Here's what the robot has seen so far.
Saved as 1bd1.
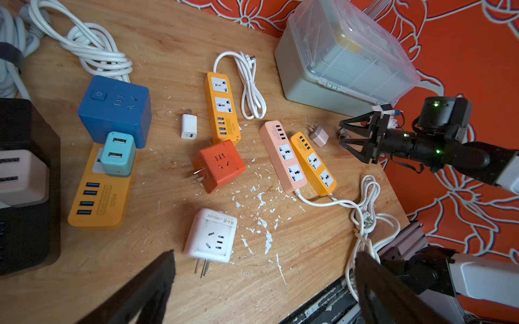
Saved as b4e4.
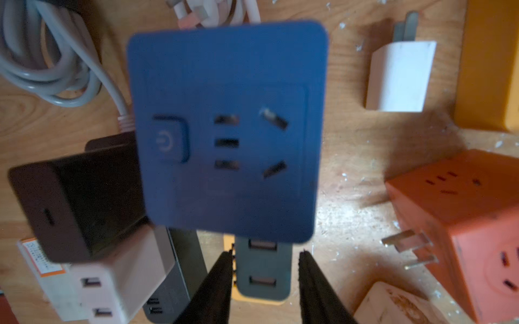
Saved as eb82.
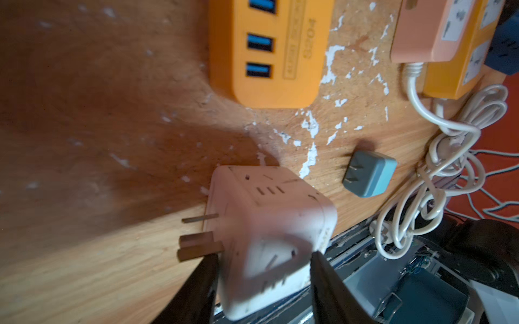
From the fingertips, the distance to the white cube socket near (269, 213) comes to 3.3 centimeters.
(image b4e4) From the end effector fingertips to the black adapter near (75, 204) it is 9.0 centimeters.
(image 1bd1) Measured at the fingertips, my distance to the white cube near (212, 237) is 16.9 centimeters.
